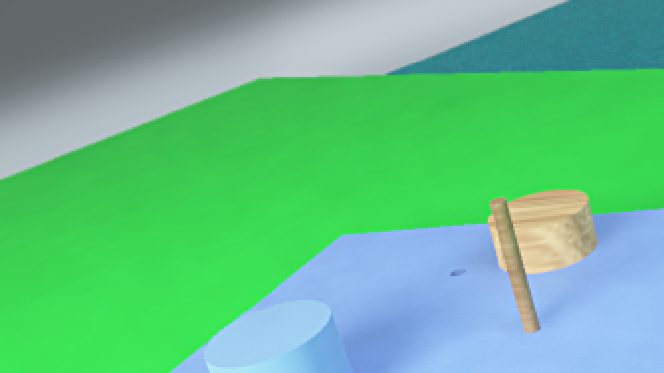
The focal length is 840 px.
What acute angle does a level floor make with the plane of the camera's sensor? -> 76 degrees
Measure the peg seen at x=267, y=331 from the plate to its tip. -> 0.031 meters
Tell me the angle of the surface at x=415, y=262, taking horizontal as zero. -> 0 degrees
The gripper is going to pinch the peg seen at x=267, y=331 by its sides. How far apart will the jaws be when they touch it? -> 0.045 meters
